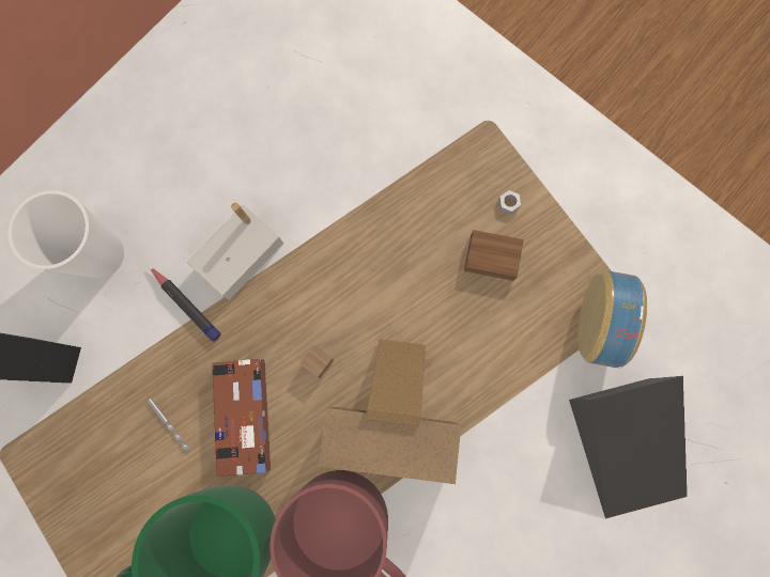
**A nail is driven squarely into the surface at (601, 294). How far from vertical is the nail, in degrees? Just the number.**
89

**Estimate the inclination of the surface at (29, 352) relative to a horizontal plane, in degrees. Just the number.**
90

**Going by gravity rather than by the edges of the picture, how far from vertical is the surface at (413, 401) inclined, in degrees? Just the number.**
37

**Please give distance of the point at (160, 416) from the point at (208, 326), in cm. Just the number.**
9.5

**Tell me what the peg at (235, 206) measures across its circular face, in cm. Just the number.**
0.7

